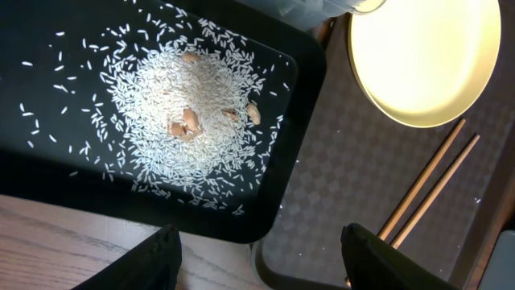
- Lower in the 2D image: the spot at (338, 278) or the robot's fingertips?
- the spot at (338, 278)
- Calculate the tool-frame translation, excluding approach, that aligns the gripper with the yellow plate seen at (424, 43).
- 18.2 cm to the right and 4.8 cm up
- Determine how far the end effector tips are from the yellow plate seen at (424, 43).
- roughly 30.1 cm
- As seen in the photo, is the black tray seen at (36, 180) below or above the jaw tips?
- above
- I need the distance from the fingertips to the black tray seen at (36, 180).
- roughly 21.0 cm
